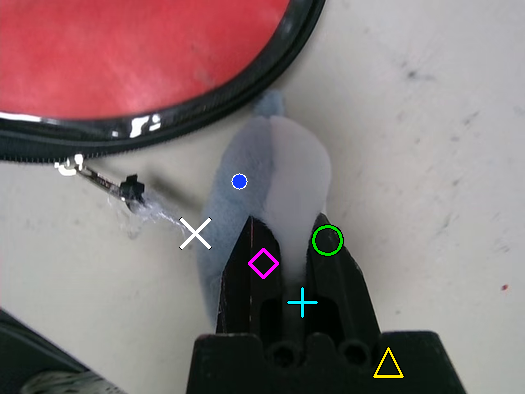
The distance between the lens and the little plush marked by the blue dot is 120mm.
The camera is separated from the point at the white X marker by 150mm.
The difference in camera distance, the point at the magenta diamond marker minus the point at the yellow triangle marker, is 29mm.
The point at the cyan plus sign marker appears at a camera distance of 91mm.
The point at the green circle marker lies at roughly 97mm from the camera.
